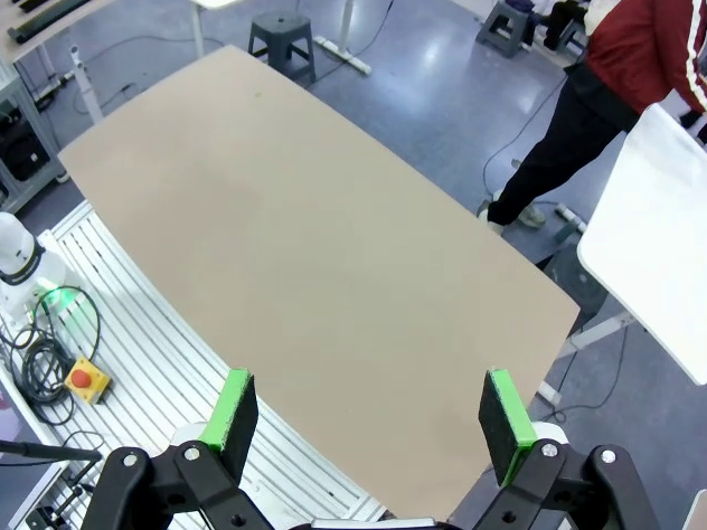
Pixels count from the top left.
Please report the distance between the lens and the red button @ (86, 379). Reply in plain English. The estimated depth of the red button @ (86, 379) from the camera is 0.66 m.
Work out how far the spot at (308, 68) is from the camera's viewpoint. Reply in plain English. From the lens, the spot at (308, 68) is about 2.19 m away.
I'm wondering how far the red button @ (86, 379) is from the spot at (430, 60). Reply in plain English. The direct distance between the spot at (430, 60) and the red button @ (86, 379) works out to 2.74 m.
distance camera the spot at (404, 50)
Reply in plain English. The image puts the spot at (404, 50) at a depth of 2.58 m.
